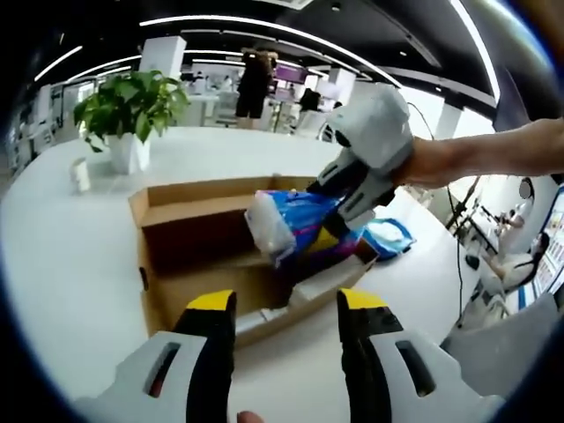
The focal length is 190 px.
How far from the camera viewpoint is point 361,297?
95mm

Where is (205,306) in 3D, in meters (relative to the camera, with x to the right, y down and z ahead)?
(-0.043, 0.050, 0.081)

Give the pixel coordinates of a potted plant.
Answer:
(131, 106)

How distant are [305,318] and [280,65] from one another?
3575 millimetres

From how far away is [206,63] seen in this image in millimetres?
3991

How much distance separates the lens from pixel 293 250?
0.605 ft

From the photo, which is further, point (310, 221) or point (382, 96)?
point (310, 221)

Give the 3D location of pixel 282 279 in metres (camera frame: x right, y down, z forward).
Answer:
(-0.010, 0.107, 0.275)

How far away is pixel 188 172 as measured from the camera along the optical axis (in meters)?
0.468

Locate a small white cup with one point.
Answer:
(81, 174)

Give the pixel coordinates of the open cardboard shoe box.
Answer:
(181, 213)

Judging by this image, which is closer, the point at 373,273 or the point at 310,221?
the point at 310,221

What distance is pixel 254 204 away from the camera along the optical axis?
0.222m

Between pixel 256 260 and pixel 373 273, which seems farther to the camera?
pixel 373 273

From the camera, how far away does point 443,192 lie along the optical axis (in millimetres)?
1732

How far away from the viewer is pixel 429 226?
22.70 inches

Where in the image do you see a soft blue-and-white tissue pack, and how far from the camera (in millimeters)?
(295, 222), 187 millimeters

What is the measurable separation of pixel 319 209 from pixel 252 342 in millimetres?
181

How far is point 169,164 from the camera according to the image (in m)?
0.484

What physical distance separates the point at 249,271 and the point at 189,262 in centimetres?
9.5

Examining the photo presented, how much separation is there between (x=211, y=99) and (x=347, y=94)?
464.9 centimetres
